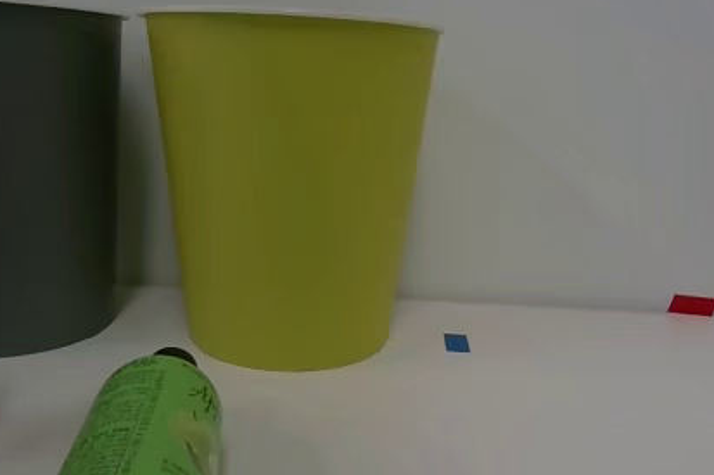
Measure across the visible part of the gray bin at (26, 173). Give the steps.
Actual size: about 22.8 cm
Edge pixels: (30, 6), (41, 352)
Apparent size = sqrt((41 - 30)^2 + (352 - 6)^2) = 346 px
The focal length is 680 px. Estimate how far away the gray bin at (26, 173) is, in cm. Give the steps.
Depth = focal length * actual size / apparent size = 680 * 22.8 / 346 = 44.8 cm
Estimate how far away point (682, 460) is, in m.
0.40
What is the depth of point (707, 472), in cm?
38.9
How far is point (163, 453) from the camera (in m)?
0.26
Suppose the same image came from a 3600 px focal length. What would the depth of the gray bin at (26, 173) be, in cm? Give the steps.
Depth = focal length * actual size / apparent size = 3600 * 22.8 / 346 = 237.2 cm
